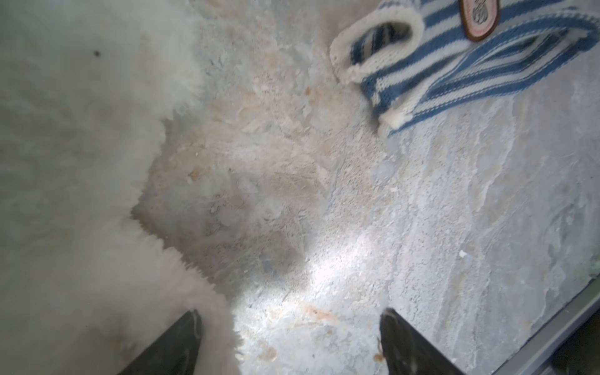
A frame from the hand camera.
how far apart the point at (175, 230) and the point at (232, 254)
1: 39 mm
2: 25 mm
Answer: 1
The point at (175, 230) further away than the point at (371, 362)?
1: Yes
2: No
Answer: 2
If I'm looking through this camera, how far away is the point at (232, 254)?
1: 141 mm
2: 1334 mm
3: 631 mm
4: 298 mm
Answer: 1
